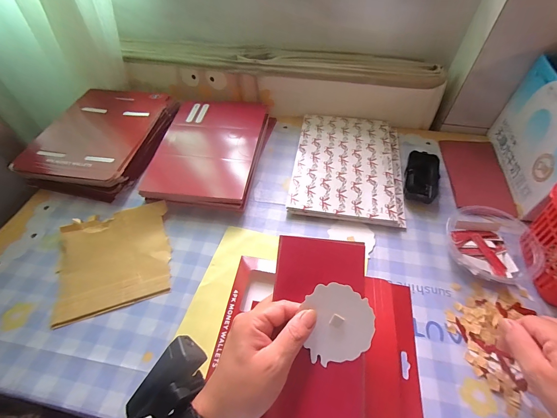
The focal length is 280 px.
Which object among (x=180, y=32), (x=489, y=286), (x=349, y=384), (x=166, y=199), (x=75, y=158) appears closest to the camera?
(x=349, y=384)

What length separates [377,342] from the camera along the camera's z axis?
0.31 meters

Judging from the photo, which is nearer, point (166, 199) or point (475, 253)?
point (475, 253)

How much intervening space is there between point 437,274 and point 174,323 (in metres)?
0.36

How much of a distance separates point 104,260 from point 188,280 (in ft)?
0.43

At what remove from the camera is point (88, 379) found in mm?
312

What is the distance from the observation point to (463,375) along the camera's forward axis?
12.33 inches

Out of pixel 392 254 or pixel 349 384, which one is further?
pixel 392 254

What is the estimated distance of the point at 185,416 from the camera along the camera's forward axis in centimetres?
21.8

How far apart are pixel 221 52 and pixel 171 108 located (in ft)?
0.51

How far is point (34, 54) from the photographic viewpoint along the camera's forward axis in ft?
2.04

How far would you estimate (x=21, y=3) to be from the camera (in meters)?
0.54

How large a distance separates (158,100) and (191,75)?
0.09 m

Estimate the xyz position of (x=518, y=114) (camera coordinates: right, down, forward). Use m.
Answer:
(0.412, -0.162, 0.474)

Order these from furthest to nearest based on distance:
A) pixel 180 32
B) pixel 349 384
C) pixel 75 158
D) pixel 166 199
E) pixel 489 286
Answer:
1. pixel 180 32
2. pixel 75 158
3. pixel 166 199
4. pixel 489 286
5. pixel 349 384

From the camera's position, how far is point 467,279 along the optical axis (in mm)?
385

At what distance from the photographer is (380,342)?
30.6cm

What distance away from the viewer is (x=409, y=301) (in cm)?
36.6

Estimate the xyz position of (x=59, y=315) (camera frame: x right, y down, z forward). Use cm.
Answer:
(-27.8, 13.5, 35.0)

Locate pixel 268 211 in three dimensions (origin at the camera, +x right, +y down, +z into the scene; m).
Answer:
(-0.016, 0.004, 0.461)

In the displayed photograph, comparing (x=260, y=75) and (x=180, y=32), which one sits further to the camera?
(x=180, y=32)

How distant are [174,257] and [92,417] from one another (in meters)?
0.19

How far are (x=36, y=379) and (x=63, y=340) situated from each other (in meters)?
0.04
